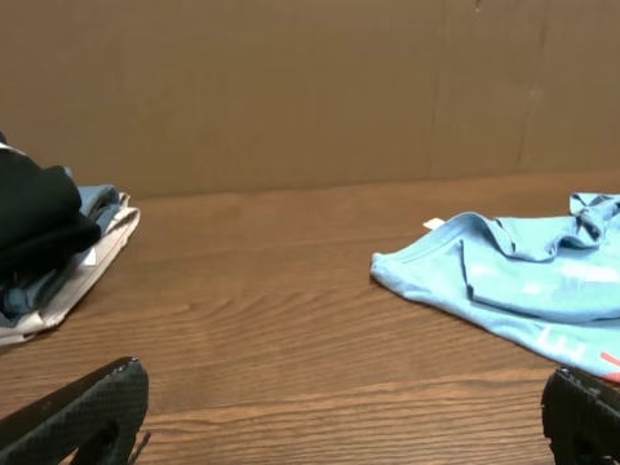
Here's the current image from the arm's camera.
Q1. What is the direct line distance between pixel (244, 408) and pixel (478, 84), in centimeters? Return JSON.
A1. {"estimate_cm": 50.5}

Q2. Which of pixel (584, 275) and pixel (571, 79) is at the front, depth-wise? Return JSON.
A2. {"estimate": "pixel (584, 275)"}

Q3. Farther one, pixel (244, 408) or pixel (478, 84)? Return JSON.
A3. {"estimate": "pixel (478, 84)"}

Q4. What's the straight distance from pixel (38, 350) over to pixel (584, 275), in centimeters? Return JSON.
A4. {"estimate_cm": 49.4}

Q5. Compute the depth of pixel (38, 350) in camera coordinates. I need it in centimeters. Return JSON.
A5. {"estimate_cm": 35.9}

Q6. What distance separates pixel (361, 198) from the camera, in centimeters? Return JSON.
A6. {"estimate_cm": 58.3}

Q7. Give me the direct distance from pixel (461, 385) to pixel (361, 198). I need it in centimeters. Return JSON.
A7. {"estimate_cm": 33.1}

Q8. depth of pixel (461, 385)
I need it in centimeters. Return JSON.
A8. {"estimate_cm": 29.5}

